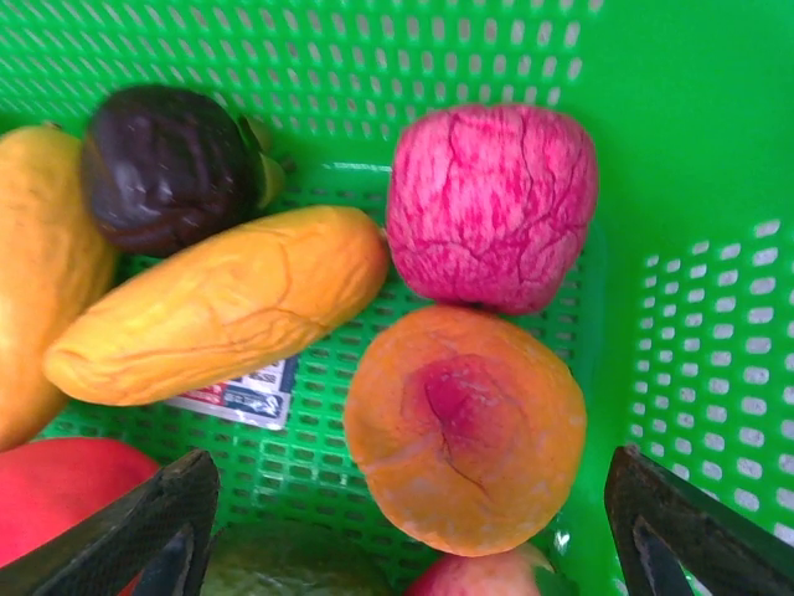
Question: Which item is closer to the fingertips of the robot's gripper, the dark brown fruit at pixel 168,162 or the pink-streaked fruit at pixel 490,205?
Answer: pink-streaked fruit

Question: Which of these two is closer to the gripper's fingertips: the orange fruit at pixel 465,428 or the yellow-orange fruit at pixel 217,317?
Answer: orange fruit

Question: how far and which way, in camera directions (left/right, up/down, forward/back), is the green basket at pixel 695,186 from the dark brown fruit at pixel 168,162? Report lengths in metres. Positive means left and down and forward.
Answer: (-0.161, 0.012, -0.016)

